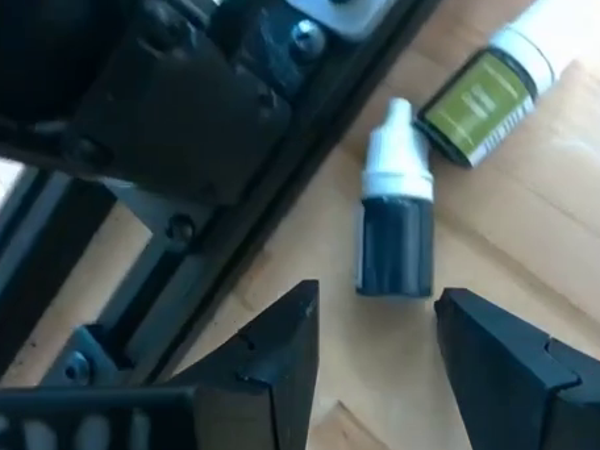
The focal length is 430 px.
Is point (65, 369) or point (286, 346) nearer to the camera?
point (286, 346)

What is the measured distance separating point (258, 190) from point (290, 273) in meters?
0.03

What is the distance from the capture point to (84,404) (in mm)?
36

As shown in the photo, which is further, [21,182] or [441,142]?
[21,182]

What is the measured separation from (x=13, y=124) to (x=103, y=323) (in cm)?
7.1

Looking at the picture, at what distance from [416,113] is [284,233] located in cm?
4.9

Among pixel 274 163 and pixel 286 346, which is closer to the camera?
pixel 286 346

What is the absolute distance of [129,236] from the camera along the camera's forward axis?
0.15 m

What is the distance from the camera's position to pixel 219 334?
0.426 ft

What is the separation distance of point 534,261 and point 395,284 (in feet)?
0.12

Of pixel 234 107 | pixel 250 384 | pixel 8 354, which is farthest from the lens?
pixel 8 354

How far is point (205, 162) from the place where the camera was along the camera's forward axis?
0.09 m

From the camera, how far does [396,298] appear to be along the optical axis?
100 millimetres

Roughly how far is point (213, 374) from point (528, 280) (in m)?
0.08

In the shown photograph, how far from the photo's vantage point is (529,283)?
0.324 ft

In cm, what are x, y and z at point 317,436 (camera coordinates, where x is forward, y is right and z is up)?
(11.6, 0.5, -5.8)

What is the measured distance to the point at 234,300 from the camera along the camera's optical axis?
12.8 centimetres

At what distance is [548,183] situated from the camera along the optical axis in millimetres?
99

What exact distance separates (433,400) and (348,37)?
0.09 metres

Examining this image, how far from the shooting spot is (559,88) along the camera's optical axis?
99 millimetres

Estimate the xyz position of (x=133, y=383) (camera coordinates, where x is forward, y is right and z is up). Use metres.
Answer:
(0.116, -0.043, -0.042)

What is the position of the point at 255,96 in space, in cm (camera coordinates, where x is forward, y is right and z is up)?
(8.9, -0.9, 2.6)

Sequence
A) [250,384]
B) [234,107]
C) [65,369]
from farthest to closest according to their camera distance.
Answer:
[65,369] > [234,107] > [250,384]
